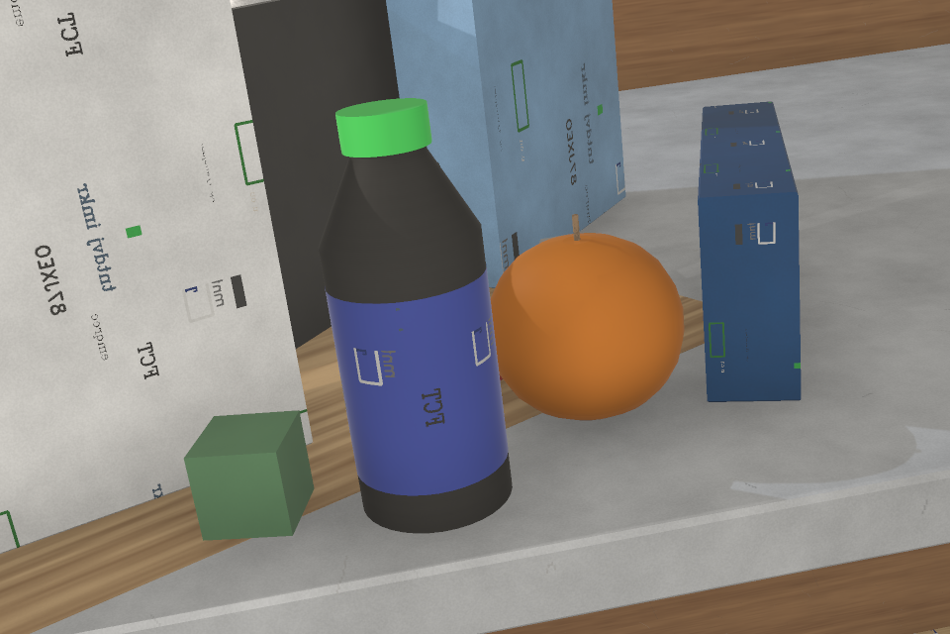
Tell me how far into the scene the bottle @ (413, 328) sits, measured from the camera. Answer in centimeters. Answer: 34.8 centimeters
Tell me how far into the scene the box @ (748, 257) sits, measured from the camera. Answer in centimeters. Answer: 41.9 centimeters
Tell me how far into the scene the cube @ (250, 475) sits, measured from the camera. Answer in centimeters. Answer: 37.6 centimeters
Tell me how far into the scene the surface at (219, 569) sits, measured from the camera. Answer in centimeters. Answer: 36.9 centimeters
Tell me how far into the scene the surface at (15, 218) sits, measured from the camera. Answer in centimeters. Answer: 37.0 centimeters
